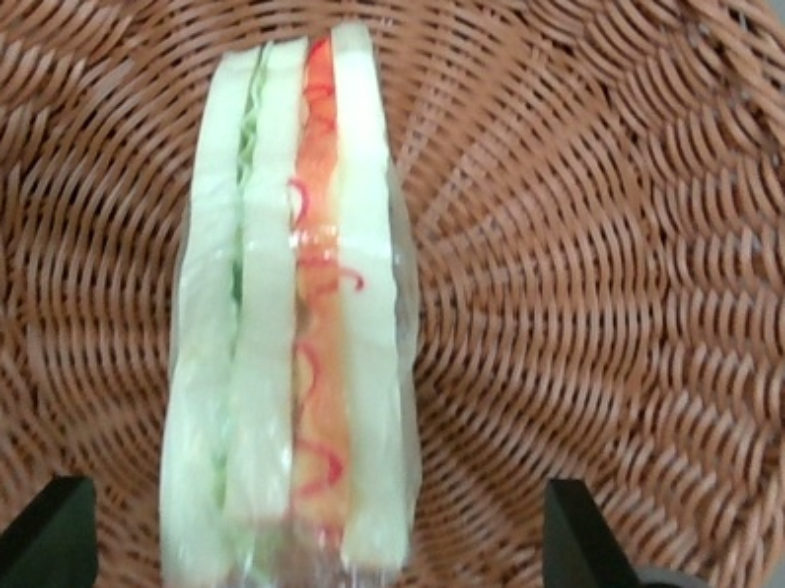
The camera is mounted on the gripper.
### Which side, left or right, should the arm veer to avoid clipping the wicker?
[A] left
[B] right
[A]

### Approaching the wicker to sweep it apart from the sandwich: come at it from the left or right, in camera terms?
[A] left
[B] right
[A]

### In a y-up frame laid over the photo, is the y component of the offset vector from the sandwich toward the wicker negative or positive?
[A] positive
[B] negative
[A]

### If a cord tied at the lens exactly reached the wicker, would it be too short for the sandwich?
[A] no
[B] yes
[A]

